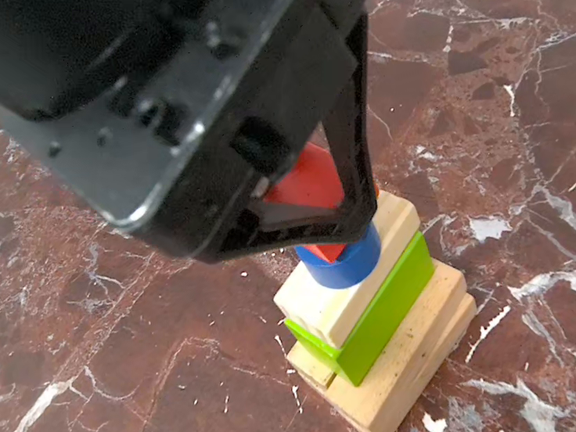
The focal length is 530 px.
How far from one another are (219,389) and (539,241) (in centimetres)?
17.9

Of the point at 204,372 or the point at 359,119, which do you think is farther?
the point at 204,372

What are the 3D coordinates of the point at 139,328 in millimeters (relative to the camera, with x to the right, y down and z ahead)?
(-85, 62, 328)

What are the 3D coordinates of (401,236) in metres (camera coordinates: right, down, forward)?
(0.046, 0.008, 0.207)

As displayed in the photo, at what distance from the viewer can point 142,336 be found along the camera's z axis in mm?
324

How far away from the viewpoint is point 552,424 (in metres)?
0.207

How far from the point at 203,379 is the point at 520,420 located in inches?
6.33

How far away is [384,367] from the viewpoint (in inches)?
8.65

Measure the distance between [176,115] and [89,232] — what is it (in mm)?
337

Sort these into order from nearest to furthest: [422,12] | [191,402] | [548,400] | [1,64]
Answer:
[1,64] → [548,400] → [191,402] → [422,12]

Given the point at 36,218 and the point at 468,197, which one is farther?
the point at 36,218

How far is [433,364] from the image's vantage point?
0.770 feet

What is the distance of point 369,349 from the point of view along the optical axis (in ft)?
0.707

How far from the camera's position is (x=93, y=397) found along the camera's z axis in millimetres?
313

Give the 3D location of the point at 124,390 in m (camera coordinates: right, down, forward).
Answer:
(-0.087, 0.090, 0.306)

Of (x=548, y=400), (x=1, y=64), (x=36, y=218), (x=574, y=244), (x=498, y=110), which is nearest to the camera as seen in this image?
(x=1, y=64)

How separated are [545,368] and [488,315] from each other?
3.4 centimetres

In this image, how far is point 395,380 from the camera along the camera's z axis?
0.216m

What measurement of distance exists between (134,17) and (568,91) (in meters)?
0.286

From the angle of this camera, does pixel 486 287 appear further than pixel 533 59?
No

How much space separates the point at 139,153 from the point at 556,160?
0.256 m

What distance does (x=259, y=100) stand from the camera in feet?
0.282

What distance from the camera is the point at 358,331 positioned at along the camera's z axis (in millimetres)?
206
